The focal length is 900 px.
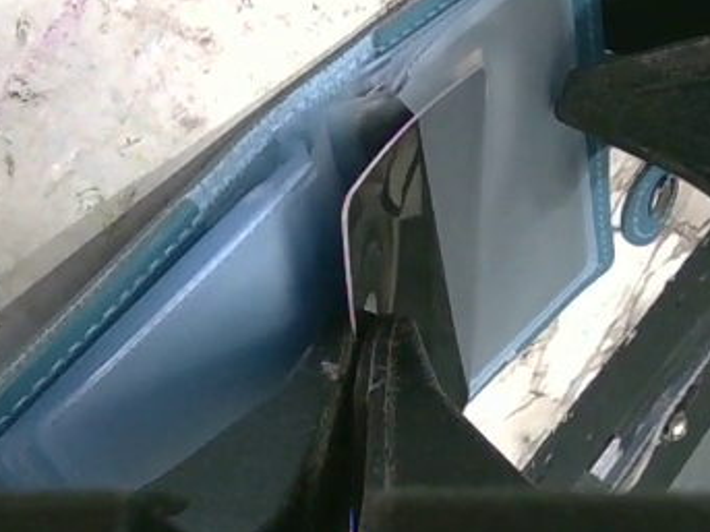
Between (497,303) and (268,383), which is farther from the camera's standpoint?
(497,303)

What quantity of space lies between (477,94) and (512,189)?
1.08 inches

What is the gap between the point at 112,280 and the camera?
12.6 cm

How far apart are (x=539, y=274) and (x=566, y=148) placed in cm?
3.0

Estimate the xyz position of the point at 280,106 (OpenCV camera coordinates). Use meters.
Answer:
(-0.011, -0.024, 0.137)

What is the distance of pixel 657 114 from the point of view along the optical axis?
16.6cm

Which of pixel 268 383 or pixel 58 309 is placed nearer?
pixel 58 309

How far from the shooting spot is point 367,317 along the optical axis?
5.56 inches

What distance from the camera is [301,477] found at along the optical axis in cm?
8.3

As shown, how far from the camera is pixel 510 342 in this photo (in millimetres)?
204

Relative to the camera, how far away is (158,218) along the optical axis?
13.0 cm

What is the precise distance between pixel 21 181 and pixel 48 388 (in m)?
0.029

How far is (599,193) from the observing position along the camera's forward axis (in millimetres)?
209

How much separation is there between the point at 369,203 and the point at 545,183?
61mm

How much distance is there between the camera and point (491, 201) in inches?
7.06

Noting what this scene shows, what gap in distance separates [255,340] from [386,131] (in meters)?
0.040

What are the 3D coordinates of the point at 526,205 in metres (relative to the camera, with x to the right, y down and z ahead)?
(0.037, -0.013, 0.189)

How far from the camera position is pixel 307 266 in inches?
5.76

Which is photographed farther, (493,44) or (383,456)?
(493,44)

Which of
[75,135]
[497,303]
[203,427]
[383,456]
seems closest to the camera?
[383,456]

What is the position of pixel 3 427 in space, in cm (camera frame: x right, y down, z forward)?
(-4.6, 2.1, 12.2)

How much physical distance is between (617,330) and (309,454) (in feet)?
0.674

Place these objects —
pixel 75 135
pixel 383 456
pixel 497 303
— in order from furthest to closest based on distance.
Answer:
1. pixel 497 303
2. pixel 75 135
3. pixel 383 456
